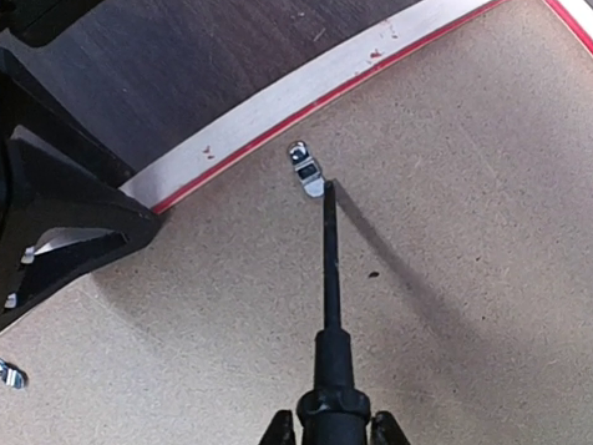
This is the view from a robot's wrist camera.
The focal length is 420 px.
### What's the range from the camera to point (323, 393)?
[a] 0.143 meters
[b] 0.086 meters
[b]

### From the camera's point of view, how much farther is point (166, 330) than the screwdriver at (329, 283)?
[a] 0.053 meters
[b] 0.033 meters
[b]

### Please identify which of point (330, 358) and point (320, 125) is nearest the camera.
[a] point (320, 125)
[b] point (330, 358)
[b]

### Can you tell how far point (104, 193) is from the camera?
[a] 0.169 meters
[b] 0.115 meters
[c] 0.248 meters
[b]

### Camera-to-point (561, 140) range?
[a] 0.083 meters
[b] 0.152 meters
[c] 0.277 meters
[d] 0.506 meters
[b]

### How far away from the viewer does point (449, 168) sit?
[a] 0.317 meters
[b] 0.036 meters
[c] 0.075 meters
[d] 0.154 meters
[d]

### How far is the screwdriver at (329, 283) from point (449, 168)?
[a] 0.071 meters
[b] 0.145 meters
[a]

